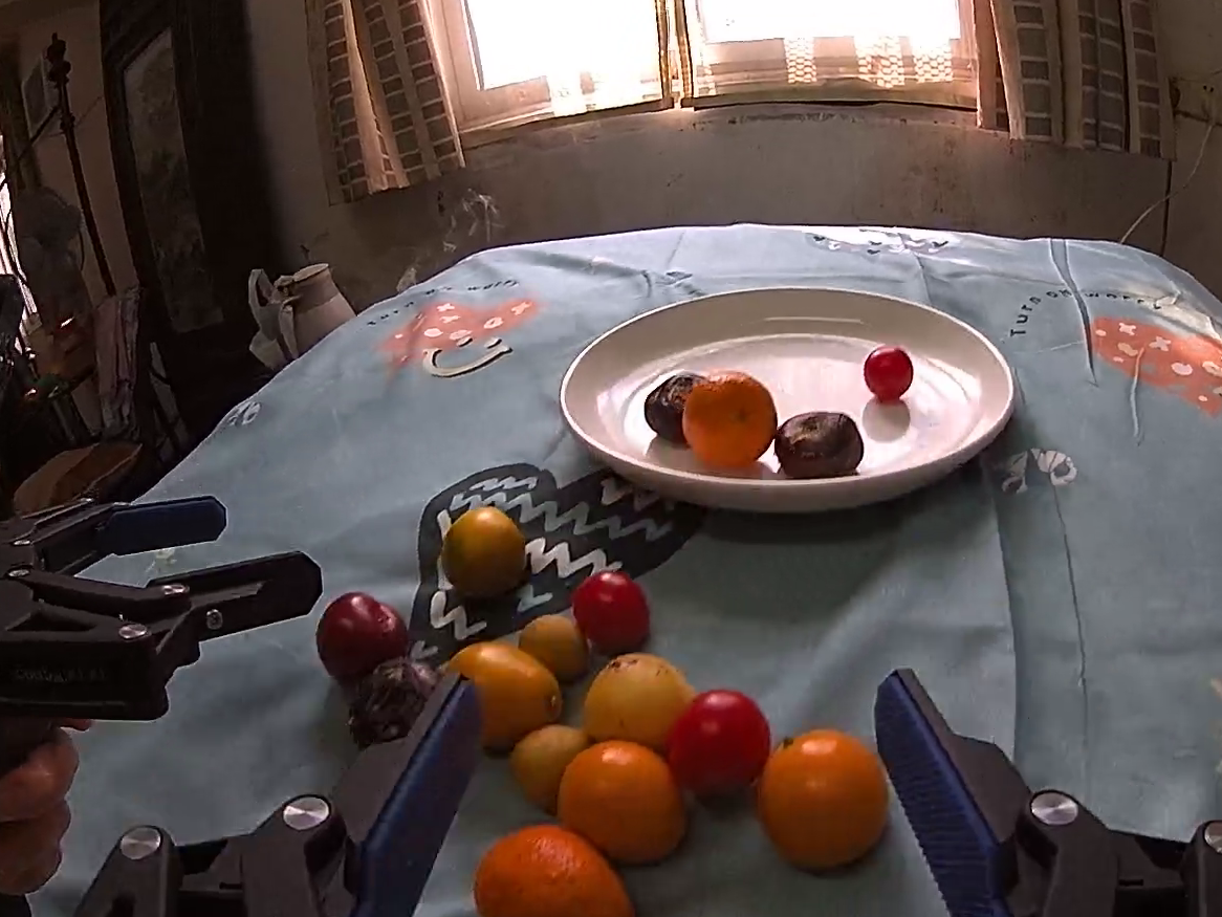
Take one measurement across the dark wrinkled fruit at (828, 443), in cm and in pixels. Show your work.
True size: about 4.1 cm
Edge pixels: (776, 451), (862, 438)
Size in pixels = sqrt((862 - 776)^2 + (451 - 438)^2) = 87 px
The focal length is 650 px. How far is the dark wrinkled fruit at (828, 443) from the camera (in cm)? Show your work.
Depth = focal length * true size / size in pixels = 650 * 4.1 / 87 = 30.6 cm
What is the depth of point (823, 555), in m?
0.270
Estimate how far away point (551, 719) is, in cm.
20.8
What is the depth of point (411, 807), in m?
0.080
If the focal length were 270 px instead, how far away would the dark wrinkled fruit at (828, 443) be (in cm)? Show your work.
Depth = focal length * true size / size in pixels = 270 * 4.1 / 87 = 12.7 cm
